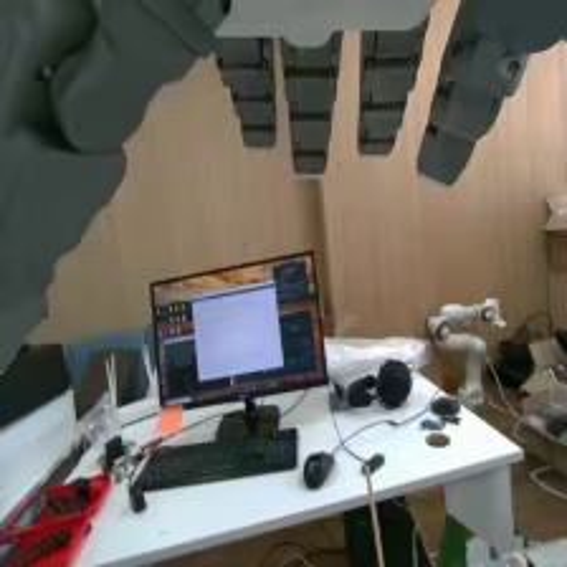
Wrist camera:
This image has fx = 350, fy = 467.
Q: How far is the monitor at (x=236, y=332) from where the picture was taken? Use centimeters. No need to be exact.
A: Looks like 108cm.
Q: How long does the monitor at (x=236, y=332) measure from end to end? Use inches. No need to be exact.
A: It's about 20in long.
